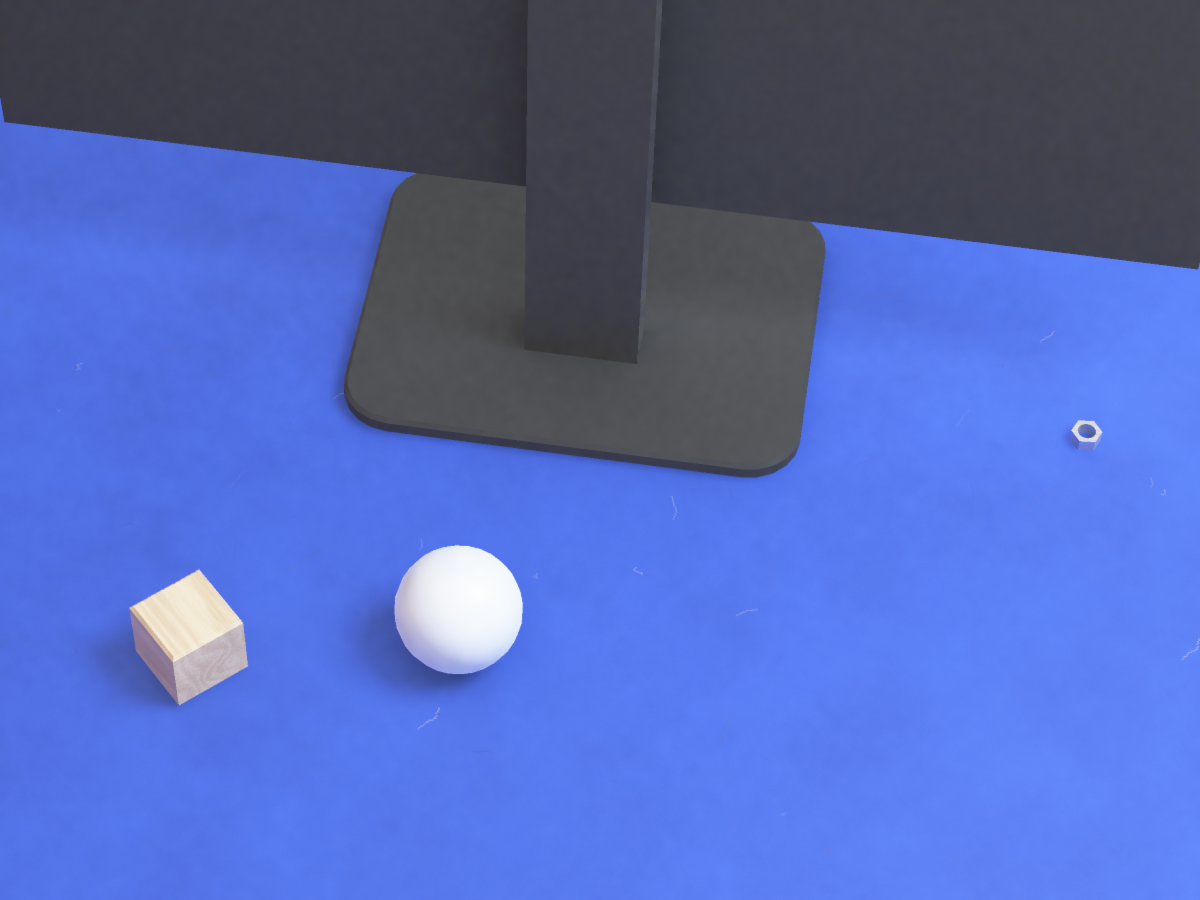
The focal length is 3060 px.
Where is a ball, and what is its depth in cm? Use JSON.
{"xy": [458, 609], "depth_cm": 132.7}
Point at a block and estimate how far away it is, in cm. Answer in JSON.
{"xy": [189, 637], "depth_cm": 133.3}
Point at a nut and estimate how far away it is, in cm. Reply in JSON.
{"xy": [1087, 429], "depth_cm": 146.3}
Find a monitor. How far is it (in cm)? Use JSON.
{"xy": [631, 133], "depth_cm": 135.2}
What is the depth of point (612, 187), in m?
1.38
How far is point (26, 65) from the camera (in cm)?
141.3
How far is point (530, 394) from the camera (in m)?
1.46
